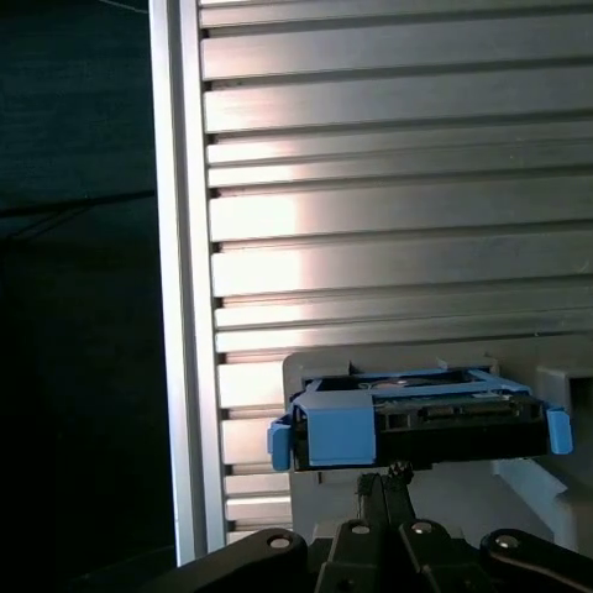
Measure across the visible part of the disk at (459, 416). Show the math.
Physical span: about 11.4 cm
Edges: (274, 420), (569, 414)
Span in pixels = sqrt((569 - 274)^2 + (420 - 414)^2) = 295 px
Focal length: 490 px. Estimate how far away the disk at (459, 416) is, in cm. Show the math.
Distance = focal length * physical span / span in pixels = 490 * 11.4 / 295 = 18.9 cm
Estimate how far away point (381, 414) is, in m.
0.19
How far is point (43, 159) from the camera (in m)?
1.17
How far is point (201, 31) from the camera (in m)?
0.35
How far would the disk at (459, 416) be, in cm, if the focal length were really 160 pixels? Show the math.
Distance = focal length * physical span / span in pixels = 160 * 11.4 / 295 = 6.2 cm
